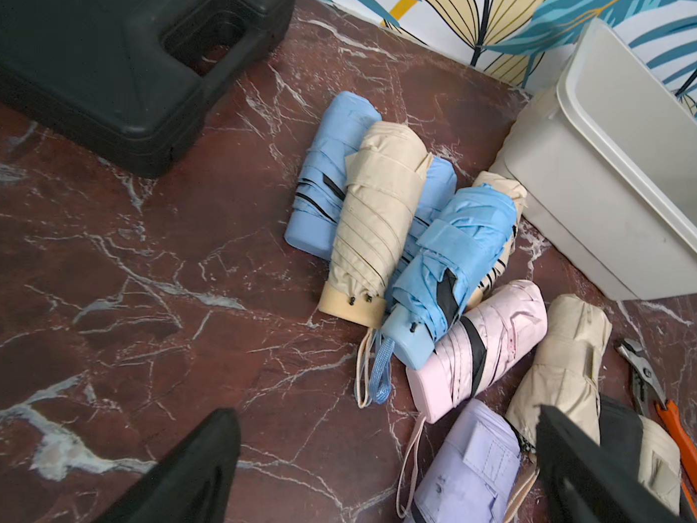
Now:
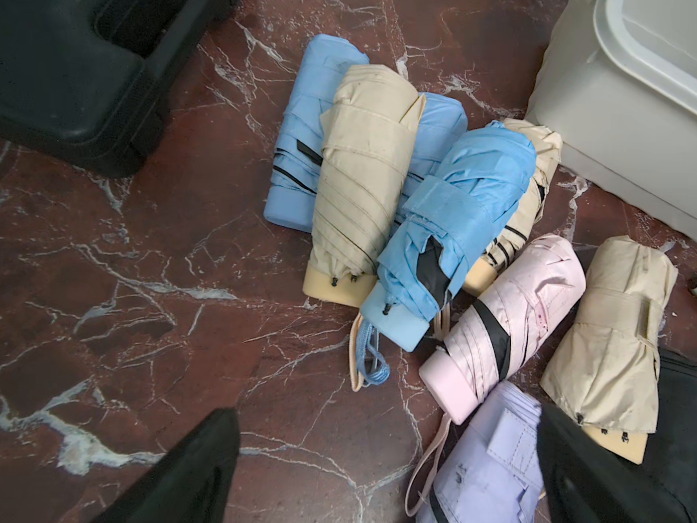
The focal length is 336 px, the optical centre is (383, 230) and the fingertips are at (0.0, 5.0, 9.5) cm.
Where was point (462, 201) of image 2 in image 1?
[467, 242]
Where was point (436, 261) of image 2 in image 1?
[450, 289]
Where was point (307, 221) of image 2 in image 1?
[326, 245]
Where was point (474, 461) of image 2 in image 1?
[452, 472]
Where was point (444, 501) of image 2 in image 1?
[426, 511]
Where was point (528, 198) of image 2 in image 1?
[506, 249]
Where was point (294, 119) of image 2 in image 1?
[322, 156]
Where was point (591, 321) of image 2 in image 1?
[548, 362]
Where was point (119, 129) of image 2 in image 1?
[169, 133]
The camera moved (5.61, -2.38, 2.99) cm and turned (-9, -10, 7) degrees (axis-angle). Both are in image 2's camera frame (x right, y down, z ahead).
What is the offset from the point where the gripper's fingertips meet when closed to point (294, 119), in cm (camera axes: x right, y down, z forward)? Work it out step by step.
Match in image 1: (322, 156)
Lens distortion: small
With the camera's turn undone = (322, 156) rotated by (9, 10, -7) degrees = (368, 105)
Shift in x = 368 - 294 = 74 px
Pixels from centre = 368 - 383 = -15 px
Depth = (focal length * move right - pixels from centre * move ahead) / shift = (336 * 5.61 - (-15) * 2.99) / 74 = (1884.96 - (-44.85)) / 74 = 1929.81 / 74 = 26.1 cm
Right of the camera: about -7.0 cm
Down from the camera: about -8.2 cm
Offset = (right, down, depth) - fingertips = (-7.0, -8.2, 26.1) - (0.0, 5.0, 9.5) = (-7.0, -13.2, 16.6) cm
If I closed now, would that point be between the fingertips? no
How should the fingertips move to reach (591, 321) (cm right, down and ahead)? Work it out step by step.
Match in image 1: (548, 362)
Lens distortion: small
With the camera's turn undone = (548, 362) rotated by (9, 10, -7) degrees = (632, 290)
Shift in x = 632 - 591 = 41 px
Pixels from centre = 632 - 383 = 249 px
Depth = (focal length * move right - pixels from centre * move ahead) / shift = (336 * 5.61 - 249 * 2.99) / 41 = (1884.96 - 744.51) / 41 = 1140.45 / 41 = 27.8 cm
Right of the camera: about 17.2 cm
Down from the camera: about 7.0 cm
Offset = (right, down, depth) - fingertips = (17.2, 7.0, 27.8) - (0.0, 5.0, 9.5) = (17.2, 2.0, 18.3) cm
If I closed now, would that point be between the fingertips? no
